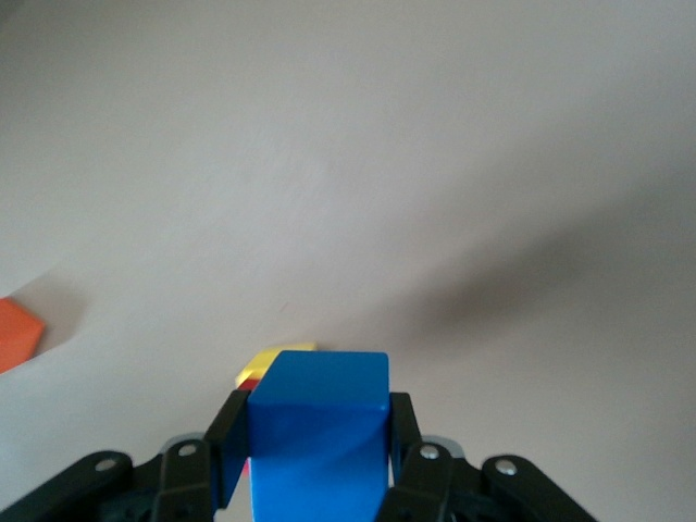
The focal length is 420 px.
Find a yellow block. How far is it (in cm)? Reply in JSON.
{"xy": [257, 364], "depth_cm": 34.9}
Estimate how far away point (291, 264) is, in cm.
35.0
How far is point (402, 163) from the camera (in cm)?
32.1
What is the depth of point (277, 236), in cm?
34.8
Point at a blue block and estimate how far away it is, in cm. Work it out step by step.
Location: (318, 408)
Opposite edges: (250, 436), (386, 436)
Span in the image = 386 - 250 = 136 px
True span ≈ 4.6 cm
Depth = focal length · true span / span in the image = 420 · 4.6 / 136 = 14.2 cm
